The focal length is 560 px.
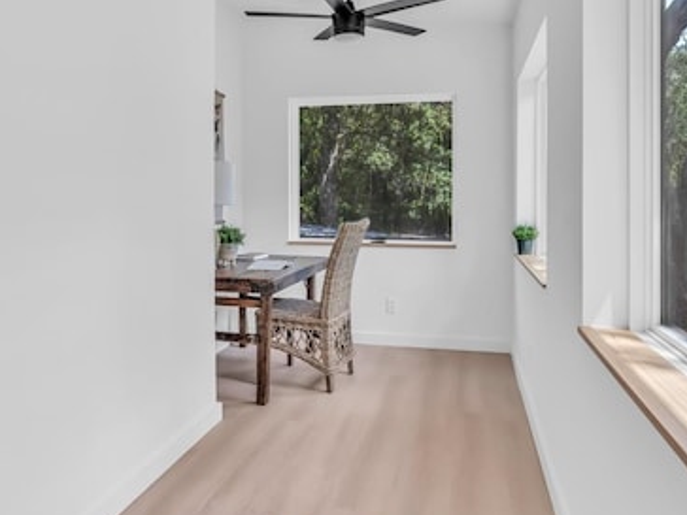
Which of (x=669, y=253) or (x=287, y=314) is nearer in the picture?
(x=669, y=253)

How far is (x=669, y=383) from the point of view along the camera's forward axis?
111cm

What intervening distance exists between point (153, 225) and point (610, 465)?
1780 mm

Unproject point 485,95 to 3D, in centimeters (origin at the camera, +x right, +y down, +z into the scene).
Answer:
(106, -121, 406)

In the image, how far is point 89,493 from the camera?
1.94 m

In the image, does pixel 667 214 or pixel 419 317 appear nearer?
pixel 667 214

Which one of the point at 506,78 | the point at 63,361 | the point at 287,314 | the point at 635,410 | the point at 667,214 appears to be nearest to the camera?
the point at 635,410

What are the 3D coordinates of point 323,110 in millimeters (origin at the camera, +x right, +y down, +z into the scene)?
(-156, -1189, 4433)

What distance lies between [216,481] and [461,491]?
0.96 meters

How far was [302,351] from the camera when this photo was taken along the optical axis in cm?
337

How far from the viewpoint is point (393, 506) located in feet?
6.95

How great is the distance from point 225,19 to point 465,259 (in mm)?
2500

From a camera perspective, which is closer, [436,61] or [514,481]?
[514,481]

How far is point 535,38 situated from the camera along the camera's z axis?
2.68m

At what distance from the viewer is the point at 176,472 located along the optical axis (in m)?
2.38

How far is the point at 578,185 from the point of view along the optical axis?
1.62 metres

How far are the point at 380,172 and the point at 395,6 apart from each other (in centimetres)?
163

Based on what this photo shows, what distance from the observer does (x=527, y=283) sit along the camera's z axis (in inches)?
120

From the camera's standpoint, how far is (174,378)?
247 cm

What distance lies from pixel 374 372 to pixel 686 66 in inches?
110

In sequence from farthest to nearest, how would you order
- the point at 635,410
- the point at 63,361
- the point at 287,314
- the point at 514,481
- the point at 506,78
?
the point at 506,78 > the point at 287,314 > the point at 514,481 > the point at 63,361 > the point at 635,410

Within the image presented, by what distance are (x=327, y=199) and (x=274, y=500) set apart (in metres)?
2.72

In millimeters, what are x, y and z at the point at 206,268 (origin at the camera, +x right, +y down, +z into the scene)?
(-658, 48, 2739)
